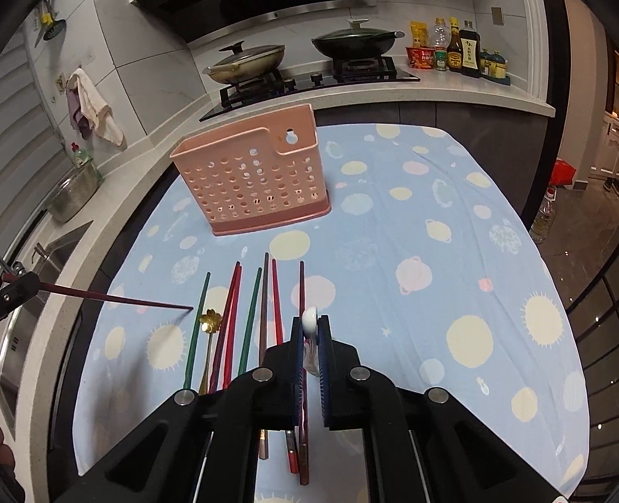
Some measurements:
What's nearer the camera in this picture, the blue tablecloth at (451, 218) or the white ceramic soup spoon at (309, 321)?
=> white ceramic soup spoon
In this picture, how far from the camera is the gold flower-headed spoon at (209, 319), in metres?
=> 0.265
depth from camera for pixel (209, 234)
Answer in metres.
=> 0.381
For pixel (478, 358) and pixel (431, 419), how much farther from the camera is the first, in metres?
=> 0.134
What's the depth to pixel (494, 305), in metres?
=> 0.212
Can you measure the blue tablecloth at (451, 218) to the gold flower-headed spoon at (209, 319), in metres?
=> 0.332
